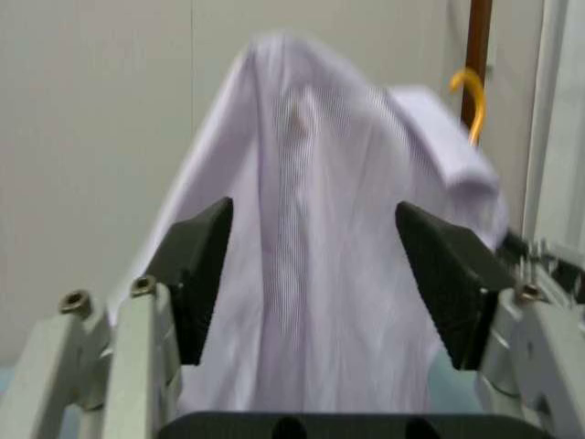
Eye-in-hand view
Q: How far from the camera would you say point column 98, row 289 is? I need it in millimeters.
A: 598 mm.
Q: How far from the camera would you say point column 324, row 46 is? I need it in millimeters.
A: 716 mm.
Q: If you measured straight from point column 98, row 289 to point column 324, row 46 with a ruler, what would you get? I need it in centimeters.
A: 64.8 cm.
